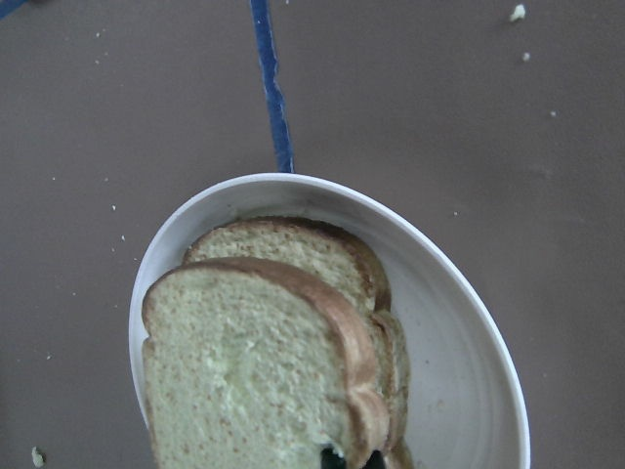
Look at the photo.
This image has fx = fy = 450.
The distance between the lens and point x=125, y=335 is 30.0 centimeters.
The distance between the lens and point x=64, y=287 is 32.6 centimeters.
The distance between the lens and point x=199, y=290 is 15.8 centimeters.
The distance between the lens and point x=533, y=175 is 16.7 centimeters.
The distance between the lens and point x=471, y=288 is 18.2 centimeters.
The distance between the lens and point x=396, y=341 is 19.0 centimeters.
